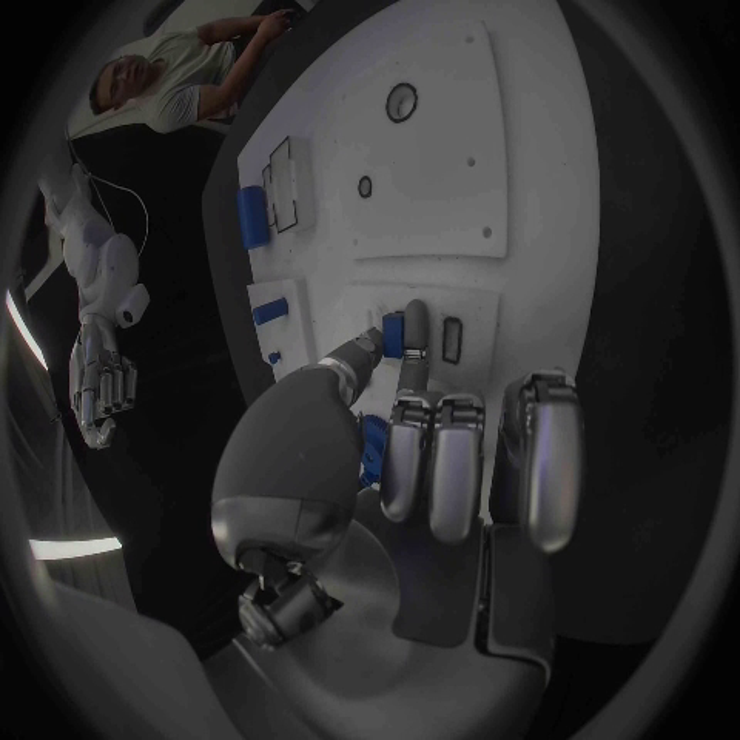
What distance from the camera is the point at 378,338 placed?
130 millimetres

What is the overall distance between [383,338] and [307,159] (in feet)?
0.492

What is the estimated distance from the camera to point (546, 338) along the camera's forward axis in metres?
0.093

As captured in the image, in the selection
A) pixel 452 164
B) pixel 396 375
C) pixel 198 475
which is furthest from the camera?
pixel 198 475

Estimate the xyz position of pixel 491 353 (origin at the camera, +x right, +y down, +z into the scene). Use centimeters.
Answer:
(6.7, -0.8, 11.0)

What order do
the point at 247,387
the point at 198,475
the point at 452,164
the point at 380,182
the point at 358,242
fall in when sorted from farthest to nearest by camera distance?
1. the point at 198,475
2. the point at 247,387
3. the point at 358,242
4. the point at 380,182
5. the point at 452,164

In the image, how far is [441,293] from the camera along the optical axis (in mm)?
117

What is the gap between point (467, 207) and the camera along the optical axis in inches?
3.58

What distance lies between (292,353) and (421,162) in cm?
21.2

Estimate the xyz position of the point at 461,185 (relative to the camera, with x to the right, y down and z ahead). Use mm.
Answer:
(46, -78, 88)

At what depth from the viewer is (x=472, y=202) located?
3.48 inches

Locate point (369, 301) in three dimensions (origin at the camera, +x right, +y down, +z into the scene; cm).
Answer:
(-0.4, -4.2, 15.3)

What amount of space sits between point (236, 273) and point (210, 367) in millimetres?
1003

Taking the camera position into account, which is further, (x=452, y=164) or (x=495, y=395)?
(x=495, y=395)

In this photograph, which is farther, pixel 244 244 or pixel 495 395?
pixel 244 244

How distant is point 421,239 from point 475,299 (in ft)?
0.138

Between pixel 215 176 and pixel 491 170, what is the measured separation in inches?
21.93

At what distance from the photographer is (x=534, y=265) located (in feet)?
0.282

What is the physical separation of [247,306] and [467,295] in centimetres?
38.7

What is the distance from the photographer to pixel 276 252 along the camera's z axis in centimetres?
22.2

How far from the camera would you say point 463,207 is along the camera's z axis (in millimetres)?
92

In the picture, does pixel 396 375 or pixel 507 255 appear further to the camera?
pixel 396 375

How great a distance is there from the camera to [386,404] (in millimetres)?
191
